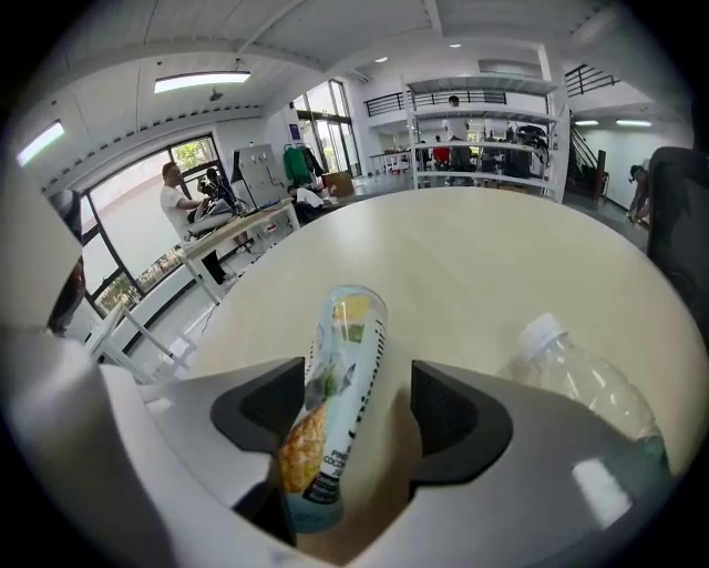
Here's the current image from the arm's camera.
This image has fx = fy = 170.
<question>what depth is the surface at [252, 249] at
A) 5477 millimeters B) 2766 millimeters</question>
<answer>B</answer>
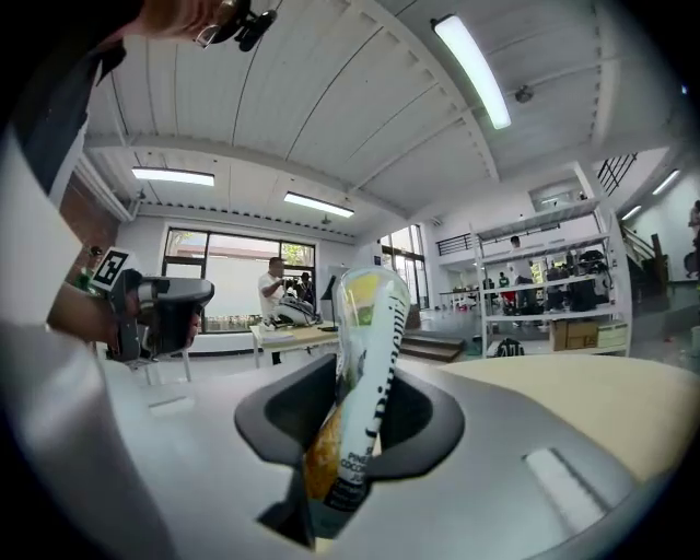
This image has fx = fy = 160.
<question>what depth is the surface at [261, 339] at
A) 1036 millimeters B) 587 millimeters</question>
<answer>A</answer>
